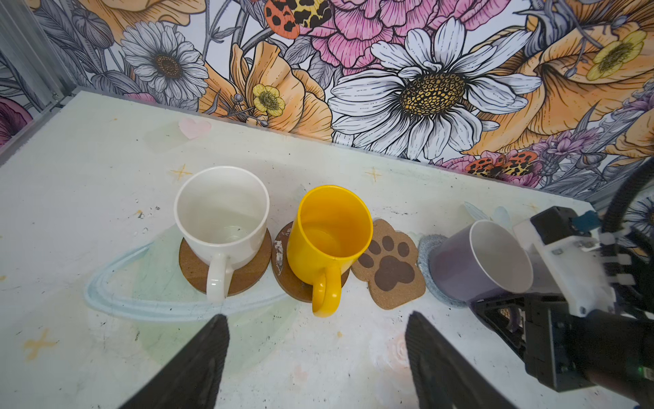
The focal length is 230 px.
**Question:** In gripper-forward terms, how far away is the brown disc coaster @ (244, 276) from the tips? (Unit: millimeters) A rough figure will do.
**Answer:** around 150 mm

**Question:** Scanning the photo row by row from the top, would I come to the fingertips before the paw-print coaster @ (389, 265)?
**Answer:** no

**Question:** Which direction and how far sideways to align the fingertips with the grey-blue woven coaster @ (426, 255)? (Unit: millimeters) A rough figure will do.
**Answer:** 175 mm right

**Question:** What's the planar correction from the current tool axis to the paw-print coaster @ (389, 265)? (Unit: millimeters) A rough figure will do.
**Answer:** 108 mm right; 149 mm down

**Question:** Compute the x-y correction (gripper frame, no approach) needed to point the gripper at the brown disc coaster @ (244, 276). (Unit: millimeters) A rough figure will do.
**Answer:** 88 mm left; 118 mm down

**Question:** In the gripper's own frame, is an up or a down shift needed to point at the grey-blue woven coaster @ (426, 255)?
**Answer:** down

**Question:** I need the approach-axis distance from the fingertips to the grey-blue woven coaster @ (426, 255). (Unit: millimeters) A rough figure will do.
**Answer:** around 225 mm

